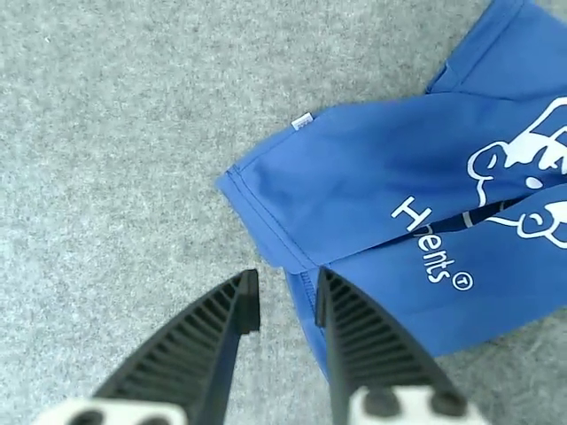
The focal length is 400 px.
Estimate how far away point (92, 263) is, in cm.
26.7
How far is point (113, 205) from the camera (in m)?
0.263
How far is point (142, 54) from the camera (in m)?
0.260
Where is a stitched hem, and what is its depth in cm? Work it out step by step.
Position in the image: (266, 225)
Endpoints: (220, 175), (298, 272)
Size in the image = sqrt((298 - 220)^2 + (272 - 175)^2) = 124 px
Actual size ≈ 8.1 cm
Depth = focal length * actual size / size in the image = 400 * 8.1 / 124 = 26.1 cm
